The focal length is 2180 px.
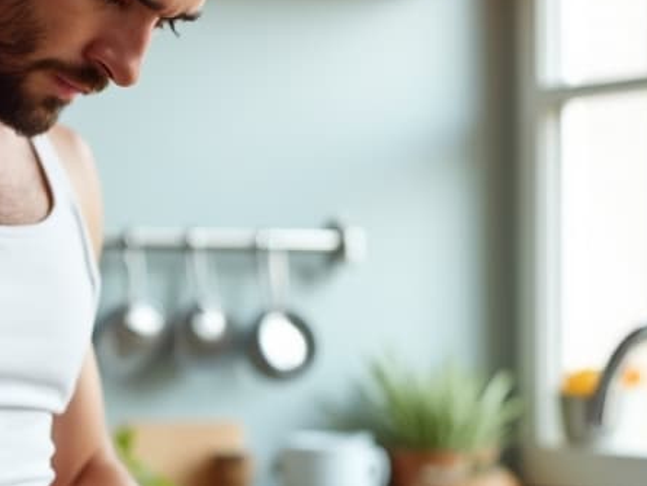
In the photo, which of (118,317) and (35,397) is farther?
(118,317)

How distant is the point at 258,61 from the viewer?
3.84m

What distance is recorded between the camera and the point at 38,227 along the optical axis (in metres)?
2.04

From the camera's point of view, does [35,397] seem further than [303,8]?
No

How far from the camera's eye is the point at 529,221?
161 inches

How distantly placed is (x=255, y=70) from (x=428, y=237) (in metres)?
0.47

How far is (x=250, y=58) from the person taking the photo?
12.6 ft

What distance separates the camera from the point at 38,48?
6.34 feet

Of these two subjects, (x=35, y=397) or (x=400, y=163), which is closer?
(x=35, y=397)

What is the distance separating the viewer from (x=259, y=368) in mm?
3799

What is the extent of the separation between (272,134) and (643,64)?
0.68 m

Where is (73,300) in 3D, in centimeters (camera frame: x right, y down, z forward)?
(-24, 5, 207)

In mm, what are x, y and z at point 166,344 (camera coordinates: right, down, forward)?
(-269, 174, 3738)

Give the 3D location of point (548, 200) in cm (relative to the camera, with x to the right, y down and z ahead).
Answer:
(41, -8, 406)

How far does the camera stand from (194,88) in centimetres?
378

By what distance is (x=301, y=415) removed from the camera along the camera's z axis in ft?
12.7

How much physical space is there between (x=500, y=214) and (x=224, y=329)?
656 mm

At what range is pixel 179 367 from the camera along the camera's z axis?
12.3 feet

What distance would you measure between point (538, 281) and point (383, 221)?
319 mm

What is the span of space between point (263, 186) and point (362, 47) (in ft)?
1.08

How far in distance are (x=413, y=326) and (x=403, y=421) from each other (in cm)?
22
